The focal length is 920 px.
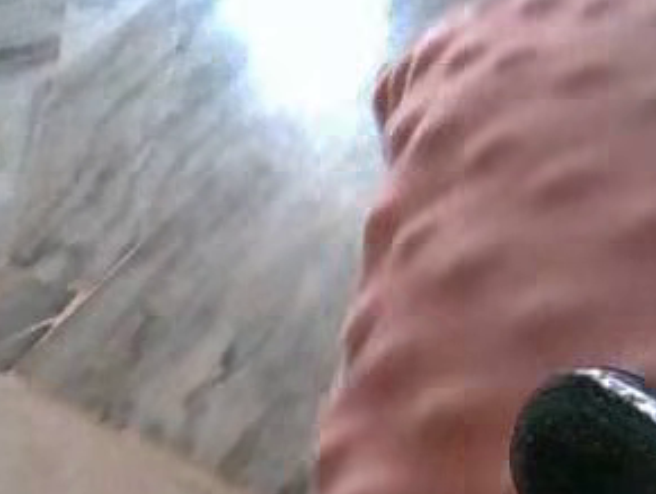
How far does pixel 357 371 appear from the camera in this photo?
0.516 feet

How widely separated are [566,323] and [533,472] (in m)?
0.04

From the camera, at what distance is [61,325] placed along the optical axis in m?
0.70

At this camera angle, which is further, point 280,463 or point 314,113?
point 314,113

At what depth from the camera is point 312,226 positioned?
0.74 metres

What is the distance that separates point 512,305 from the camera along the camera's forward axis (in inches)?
5.72

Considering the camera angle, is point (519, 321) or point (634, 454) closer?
point (634, 454)

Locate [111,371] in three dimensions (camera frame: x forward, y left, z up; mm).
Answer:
(652, 159, -90)

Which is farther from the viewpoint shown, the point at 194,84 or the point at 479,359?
the point at 194,84

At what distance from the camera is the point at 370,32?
959 mm

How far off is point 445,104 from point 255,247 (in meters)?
0.55

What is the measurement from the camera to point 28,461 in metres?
0.59

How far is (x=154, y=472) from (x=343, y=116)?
407 mm

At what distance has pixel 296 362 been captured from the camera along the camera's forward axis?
628 millimetres

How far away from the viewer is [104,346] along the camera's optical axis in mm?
676

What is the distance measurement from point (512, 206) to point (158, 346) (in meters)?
0.53

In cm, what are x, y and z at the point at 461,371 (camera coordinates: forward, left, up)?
(14.1, -2.0, -1.9)

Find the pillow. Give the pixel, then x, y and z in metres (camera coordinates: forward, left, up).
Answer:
[625,217], at (0.150, -0.045, 0.004)
